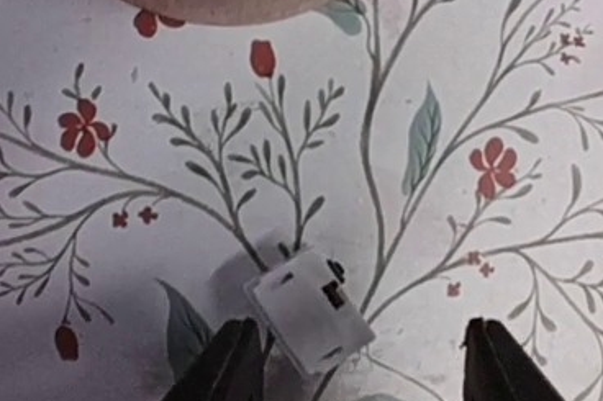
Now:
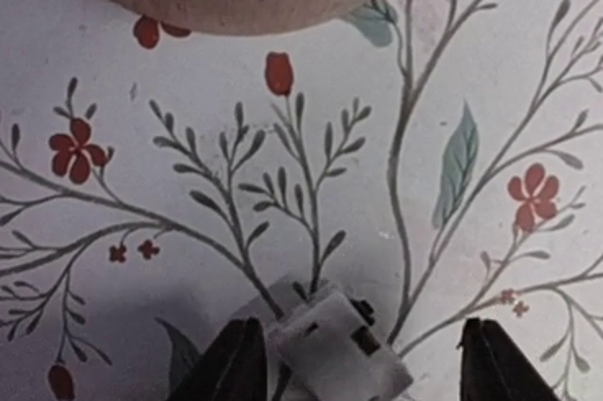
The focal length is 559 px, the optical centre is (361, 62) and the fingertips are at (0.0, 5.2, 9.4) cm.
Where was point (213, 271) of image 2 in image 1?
[207, 233]
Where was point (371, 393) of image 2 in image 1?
[336, 343]
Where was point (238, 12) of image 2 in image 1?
[228, 1]
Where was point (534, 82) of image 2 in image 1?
[491, 66]
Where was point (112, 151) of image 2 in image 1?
[115, 127]
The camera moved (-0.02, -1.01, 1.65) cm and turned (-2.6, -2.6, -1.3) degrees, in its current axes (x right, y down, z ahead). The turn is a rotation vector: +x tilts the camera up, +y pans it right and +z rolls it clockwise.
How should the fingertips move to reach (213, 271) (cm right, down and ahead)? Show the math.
Same point in image 1: (207, 233)
Lens distortion: large, but it mostly cancels out here
Corrected for the turn = (207, 233) rotated by (2.6, 2.6, 1.3) degrees = (232, 201)
Disparity in y = 201 − 271 = -70 px
Pixels from centre = 201 − 62 = 139 px
Depth = (focal length × move down − pixels from centre × move ahead) ÷ disparity = (559 × (-1.01) − 139 × 1.65) ÷ (-70) = (-564.59 − 229.35) ÷ (-70) = -793.94 ÷ (-70) = 11.3 cm
Right of the camera ≈ -3.2 cm
Down from the camera ≈ 4.5 cm
Offset = (right, down, depth) − fingertips = (-3.2, 4.5, 11.3) − (0.0, 5.2, 9.4) = (-3.2, -0.7, 1.9) cm
If I closed now, would that point be between the fingertips? no
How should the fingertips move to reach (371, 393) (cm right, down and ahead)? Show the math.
Same point in image 1: (336, 343)
Lens distortion: too large to triangulate
Estimated depth ≈ 9.6 cm
Right of the camera ≈ 0.2 cm
Down from the camera ≈ 6.4 cm
Offset = (right, down, depth) − fingertips = (0.2, 6.4, 9.6) − (0.0, 5.2, 9.4) = (0.2, 1.2, 0.2) cm
If I closed now, would that point be between the fingertips? maybe
